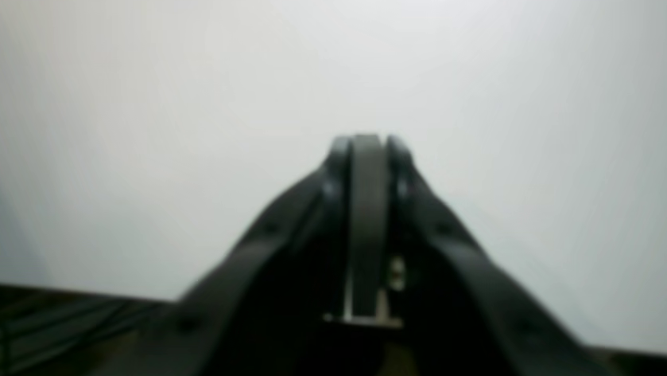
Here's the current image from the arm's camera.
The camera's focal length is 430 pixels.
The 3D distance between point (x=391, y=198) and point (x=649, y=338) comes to 7.1 centimetres.
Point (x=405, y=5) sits 12.1 centimetres from the camera.
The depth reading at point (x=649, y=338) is 9.8 centimetres.
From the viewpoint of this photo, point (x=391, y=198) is 9.9 centimetres away.
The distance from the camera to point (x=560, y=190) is 10.6 centimetres.
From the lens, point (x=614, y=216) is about 10.1 centimetres away.
